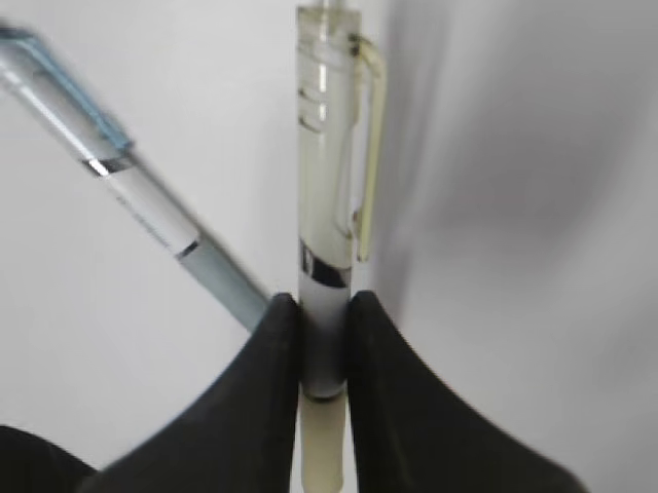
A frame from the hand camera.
Check whether the distance from the camera to the spot at (9, 447) exceeds 40 cm. Return JSON.
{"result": false}
Which is further into the scene, the spot at (229, 326) or the pale yellowish pen located at (328, 194)? Return JSON.
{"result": "spot at (229, 326)"}
What is the distance between the camera and the spot at (65, 52)? [centimetres] Return JSON.
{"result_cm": 14.2}
How much distance separates the camera from the spot at (295, 105)? [centimetres] Return JSON.
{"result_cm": 14.5}
Estimate depth: the spot at (4, 158). [centimetres] Return JSON.
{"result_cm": 16.0}
From where this photo was taken, how far away is the spot at (282, 53)? [centimetres] Return JSON.
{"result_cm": 13.9}
Checking: how far is the spot at (640, 127) from my camera right now? [centimetres] Return JSON.
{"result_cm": 14.2}
